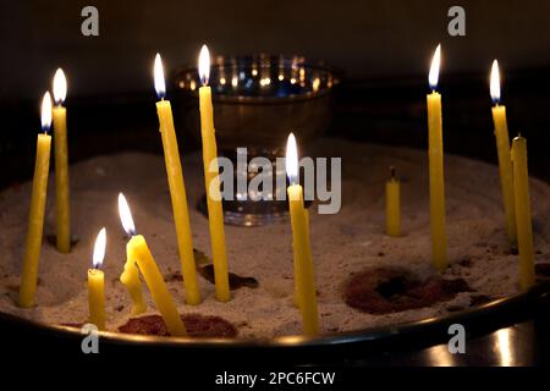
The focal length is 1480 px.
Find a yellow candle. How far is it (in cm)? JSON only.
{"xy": [212, 182], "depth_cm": 99.9}
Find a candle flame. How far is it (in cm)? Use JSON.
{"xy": [292, 159], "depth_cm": 88.4}
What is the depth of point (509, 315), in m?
0.91
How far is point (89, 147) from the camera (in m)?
1.32
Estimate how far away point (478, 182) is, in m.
1.22
